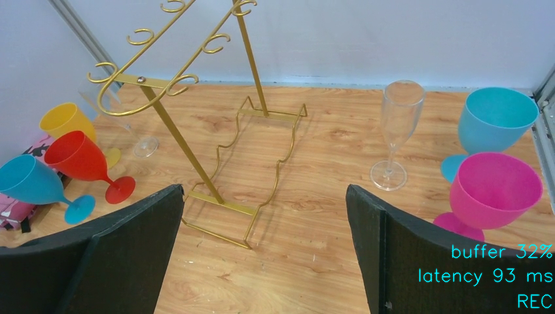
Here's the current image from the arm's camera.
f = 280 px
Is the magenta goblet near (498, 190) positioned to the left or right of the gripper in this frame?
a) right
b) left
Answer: a
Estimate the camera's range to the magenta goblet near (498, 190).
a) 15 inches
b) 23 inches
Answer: a
